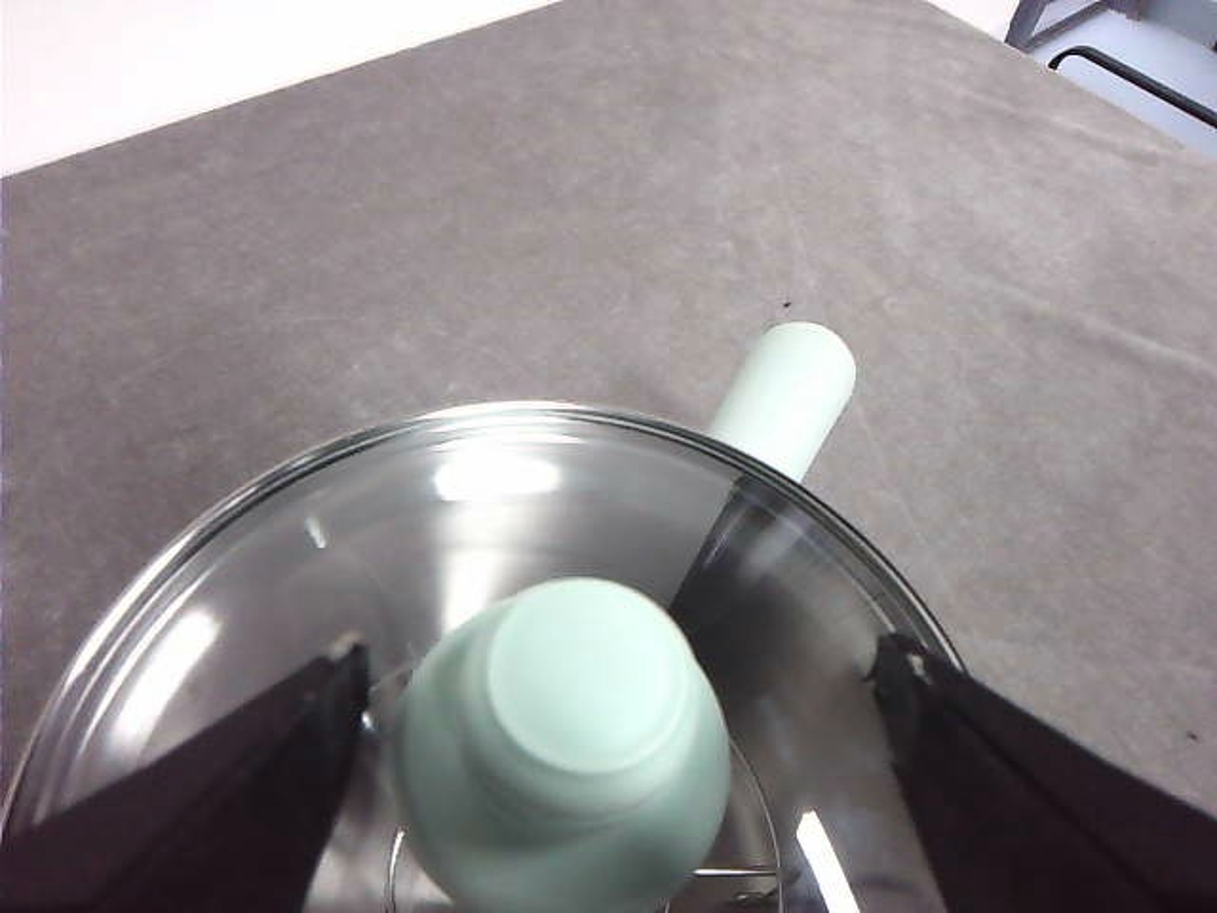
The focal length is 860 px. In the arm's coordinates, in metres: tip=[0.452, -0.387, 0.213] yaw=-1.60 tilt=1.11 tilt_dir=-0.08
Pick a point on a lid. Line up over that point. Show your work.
Lid: pixel (383, 537)
Where the gripper would land: (629, 664)
Offset right in the image ≈ -0.046 m
Offset up in the image ≈ 0.043 m
Image right, in the arm's axes = (cos(yaw), sin(yaw)) = (cos(-1.60), sin(-1.60)) = (-0.029, -1.000)
Image up, in the arm's axes = (-sin(yaw), cos(yaw)) = (1.000, -0.029)
Move = offset right × image right + offset up × image up = -0.046 × (-0.029, -1.000) + 0.043 × (1.000, -0.029) = (0.044, 0.045) m
Goal = tip + move = (0.452, -0.387) + (0.044, 0.045) = (0.496, -0.342) m
Length of the move = √(0.044² + 0.045²) = 0.063 m
Lined up already (within 0.02 m)? 0.063 ≥ 0.02, so no
